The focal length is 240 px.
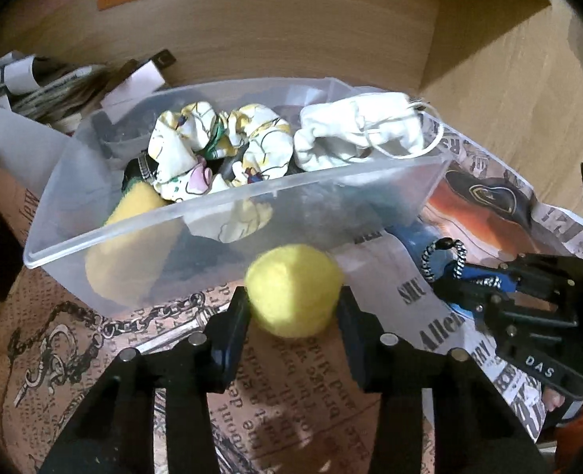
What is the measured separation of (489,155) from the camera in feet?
0.88

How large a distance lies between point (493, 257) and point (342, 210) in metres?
0.17

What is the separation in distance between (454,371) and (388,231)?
5.64 inches

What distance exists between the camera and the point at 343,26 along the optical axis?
24.5cm

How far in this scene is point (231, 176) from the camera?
12.4 cm

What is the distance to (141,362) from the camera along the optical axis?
0.06 m

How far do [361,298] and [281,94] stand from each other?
0.689 ft

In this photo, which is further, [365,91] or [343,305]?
[365,91]

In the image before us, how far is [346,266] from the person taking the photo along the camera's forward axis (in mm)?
158

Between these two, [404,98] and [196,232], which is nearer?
[196,232]

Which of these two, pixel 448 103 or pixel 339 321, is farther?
pixel 448 103

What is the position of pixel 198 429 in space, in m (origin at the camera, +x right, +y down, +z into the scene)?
(-0.022, 0.046, 0.041)

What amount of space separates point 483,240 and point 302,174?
20.6 cm

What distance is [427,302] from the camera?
0.14 metres

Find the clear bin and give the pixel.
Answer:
[231, 208]

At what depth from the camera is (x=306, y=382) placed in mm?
108

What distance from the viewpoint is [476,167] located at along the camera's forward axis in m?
0.30

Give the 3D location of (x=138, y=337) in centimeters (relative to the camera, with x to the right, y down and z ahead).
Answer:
(-8.9, 5.9, 11.2)

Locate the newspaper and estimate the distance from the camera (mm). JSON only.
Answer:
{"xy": [306, 376], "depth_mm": 111}
